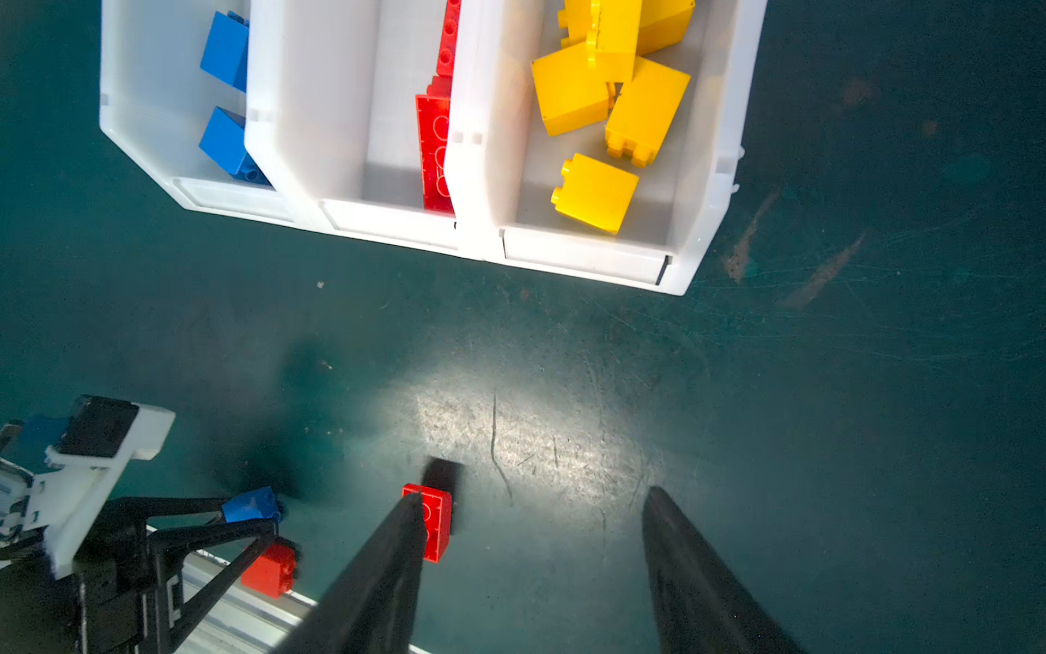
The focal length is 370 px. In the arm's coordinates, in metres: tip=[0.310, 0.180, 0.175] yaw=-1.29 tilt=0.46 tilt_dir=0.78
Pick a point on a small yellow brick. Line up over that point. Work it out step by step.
Small yellow brick: pixel (575, 98)
Going straight down, the gripper lands at: (574, 367)
Gap right in the image ≈ 0.003 m
Gap up in the image ≈ 0.151 m
Image right, in the arm's axes = (cos(yaw), sin(yaw)) = (cos(-1.29), sin(-1.29)) = (0.277, -0.961)
Image up, in the arm's axes = (-sin(yaw), cos(yaw)) = (0.961, 0.277)
Move = gap right × image right + gap up × image up = 0.003 × (0.277, -0.961) + 0.151 × (0.961, 0.277) = (0.146, 0.039) m
Target = tip + move = (0.310, 0.180) + (0.146, 0.039) = (0.456, 0.219) m
Distance to move = √(0.146² + 0.039²) = 0.151 m
Lined up before the move (within 0.02 m)? 0.151 ≥ 0.02, so no
